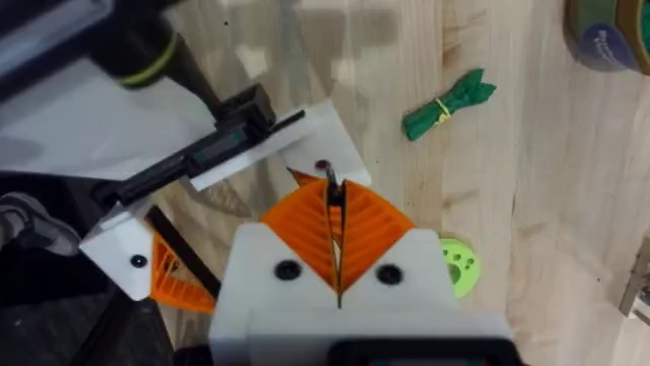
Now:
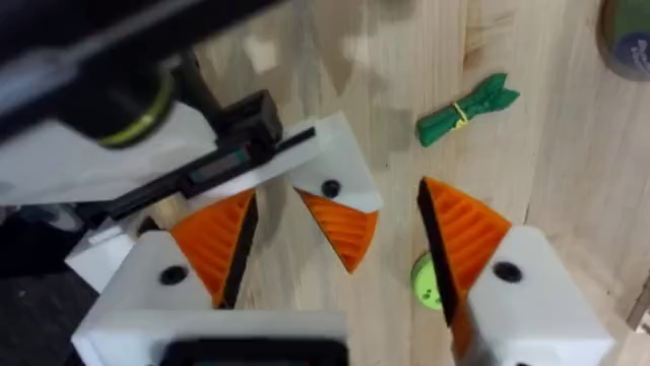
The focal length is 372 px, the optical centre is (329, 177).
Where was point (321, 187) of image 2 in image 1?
[314, 167]
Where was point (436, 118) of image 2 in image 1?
[420, 114]
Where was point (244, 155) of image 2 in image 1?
[241, 135]
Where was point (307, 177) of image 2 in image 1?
[299, 157]
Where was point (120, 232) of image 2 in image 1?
[129, 217]
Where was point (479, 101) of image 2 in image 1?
[459, 95]
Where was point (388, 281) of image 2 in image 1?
hidden
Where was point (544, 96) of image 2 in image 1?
[520, 89]
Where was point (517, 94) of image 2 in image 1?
[494, 87]
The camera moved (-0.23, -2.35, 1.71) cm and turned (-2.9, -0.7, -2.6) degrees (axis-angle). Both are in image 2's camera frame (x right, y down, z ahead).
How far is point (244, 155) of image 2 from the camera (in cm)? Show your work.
Match in image 1: (241, 135)
Lens distortion: small
Corrected for the turn = (241, 135) rotated by (2.9, 0.7, 2.6) degrees = (248, 112)
Parallax in y = 112 - 155 = -43 px
Pixels from centre = 112 - 177 = -65 px
Depth = (focal length · move down - pixels from centre · move ahead) / parallax = (372 · (-2.35) - (-65) · 1.71) / (-43) = (-874.2 - (-111.15)) / (-43) = -763.05 / (-43) = 17.7 cm
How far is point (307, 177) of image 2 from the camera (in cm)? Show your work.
Match in image 1: (299, 157)
Lens distortion: small
Corrected for the turn = (299, 157) rotated by (2.9, 0.7, 2.6) degrees = (305, 137)
Parallax in y = 137 - 177 = -40 px
Pixels from centre = 137 - 177 = -40 px
Depth = (focal length · move down - pixels from centre · move ahead) / parallax = (372 · (-2.35) - (-40) · 1.71) / (-40) = (-874.2 - (-68.4)) / (-40) = -805.8 / (-40) = 20.1 cm
